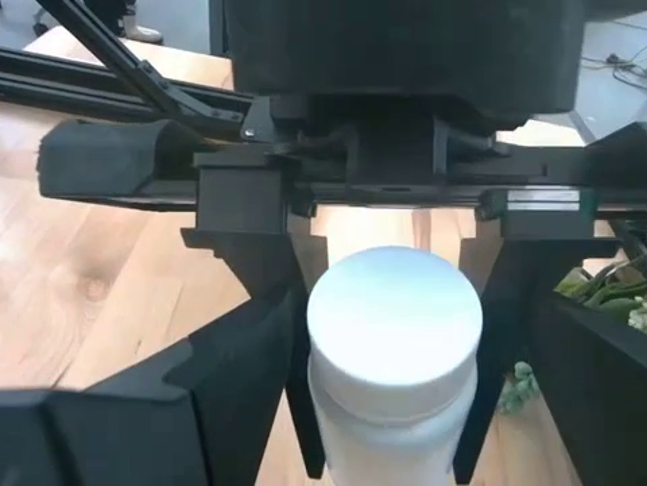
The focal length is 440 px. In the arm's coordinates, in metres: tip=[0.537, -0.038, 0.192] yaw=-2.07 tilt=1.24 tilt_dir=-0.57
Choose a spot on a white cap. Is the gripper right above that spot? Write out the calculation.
White cap: at (395, 316)
Spot straight below the gripper: (409, 317)
Offset right in the image ≈ -0.009 m
Offset up in the image ≈ -0.017 m
Image right, in the arm's axes = (cos(yaw), sin(yaw)) = (cos(-2.07), sin(-2.07)) = (-0.479, -0.878)
Image up, in the arm's axes = (-sin(yaw), cos(yaw)) = (0.878, -0.479)
Move = offset right * image right + offset up * image up = -0.009 * (-0.479, -0.878) + (-0.017) * (0.878, -0.479) = (-0.011, 0.016) m
Target = tip + move = (0.537, -0.038) + (-0.011, 0.016) = (0.526, -0.022) m
Length of the move = sqrt((-0.011)^2 + 0.016^2) = 0.019 m
Lined up (within 0.02 m)? 0.019 < 0.02, so yes
